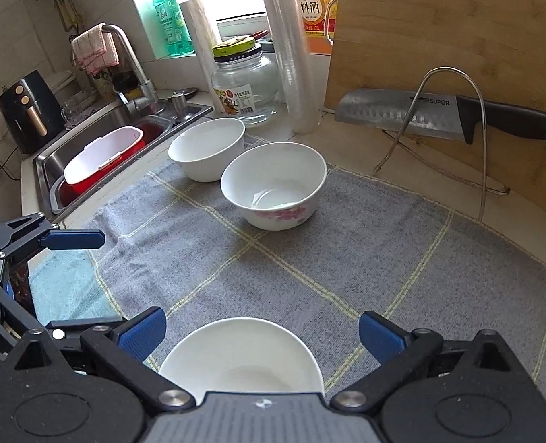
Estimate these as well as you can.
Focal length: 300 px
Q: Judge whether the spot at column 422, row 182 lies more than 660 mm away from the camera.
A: Nope.
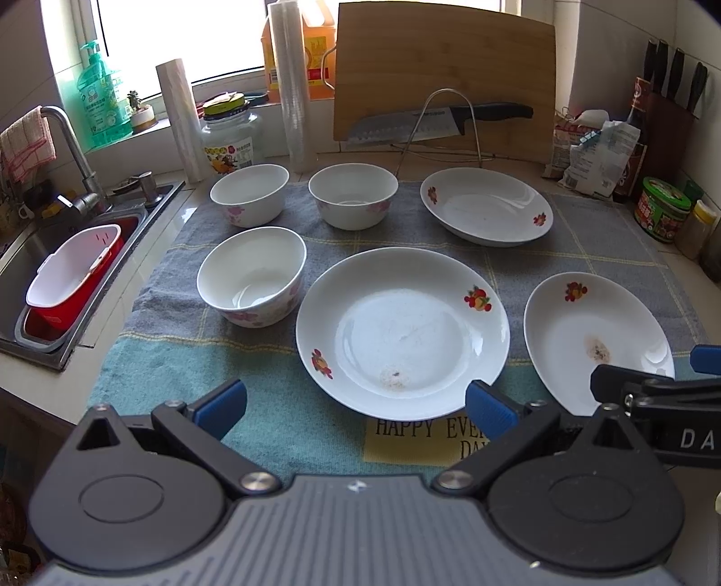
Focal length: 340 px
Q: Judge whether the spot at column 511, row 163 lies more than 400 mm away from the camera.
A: Yep.
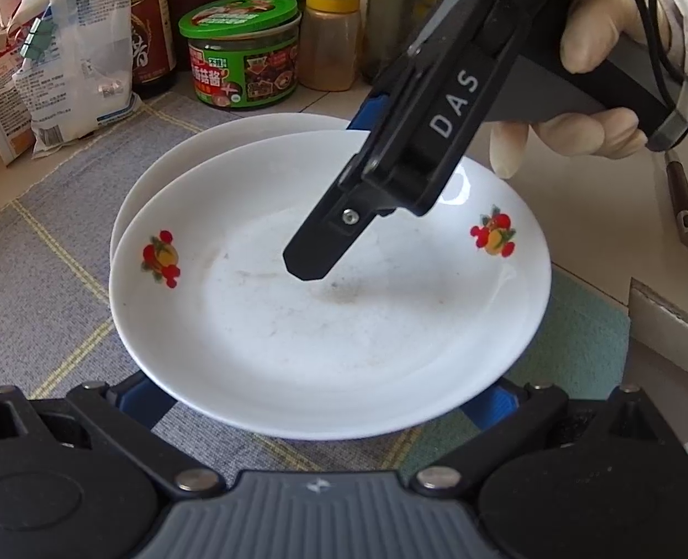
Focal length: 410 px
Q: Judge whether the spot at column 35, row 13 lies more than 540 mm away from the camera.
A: Nope.
